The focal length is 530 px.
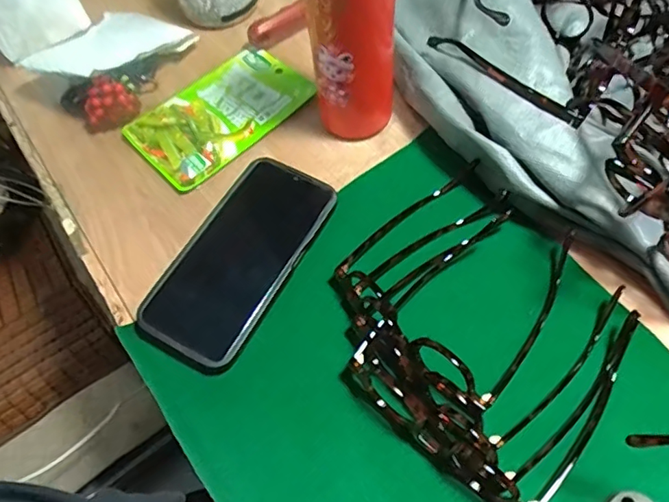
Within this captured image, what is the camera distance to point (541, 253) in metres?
0.39

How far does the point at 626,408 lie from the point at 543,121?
0.653 ft

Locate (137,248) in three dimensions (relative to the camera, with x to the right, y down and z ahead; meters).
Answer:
(-0.167, -0.002, 0.450)

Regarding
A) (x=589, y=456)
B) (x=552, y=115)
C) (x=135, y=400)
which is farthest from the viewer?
(x=135, y=400)

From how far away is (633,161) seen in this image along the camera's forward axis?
301mm

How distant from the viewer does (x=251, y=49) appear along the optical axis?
523mm

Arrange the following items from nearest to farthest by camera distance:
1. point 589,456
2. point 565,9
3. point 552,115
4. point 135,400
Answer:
1. point 589,456
2. point 552,115
3. point 565,9
4. point 135,400

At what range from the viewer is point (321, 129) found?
1.541 feet

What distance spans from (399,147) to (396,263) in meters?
0.12

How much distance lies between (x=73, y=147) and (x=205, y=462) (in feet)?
1.12

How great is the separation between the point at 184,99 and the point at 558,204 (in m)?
0.34

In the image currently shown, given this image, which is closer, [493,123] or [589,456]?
[589,456]

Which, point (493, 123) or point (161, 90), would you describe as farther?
point (161, 90)

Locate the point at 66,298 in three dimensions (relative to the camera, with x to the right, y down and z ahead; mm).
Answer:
(-410, 73, 811)

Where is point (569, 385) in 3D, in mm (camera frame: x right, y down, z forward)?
(151, 86, 341)

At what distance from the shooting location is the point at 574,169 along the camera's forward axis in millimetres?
365

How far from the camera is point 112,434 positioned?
2.929 feet

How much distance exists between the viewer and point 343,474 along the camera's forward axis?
328mm

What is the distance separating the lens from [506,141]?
38.2 cm

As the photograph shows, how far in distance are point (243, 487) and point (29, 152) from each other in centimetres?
37.9

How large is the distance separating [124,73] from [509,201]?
0.35 metres

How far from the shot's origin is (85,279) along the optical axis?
2.630 feet

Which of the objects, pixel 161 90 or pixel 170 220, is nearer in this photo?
pixel 170 220
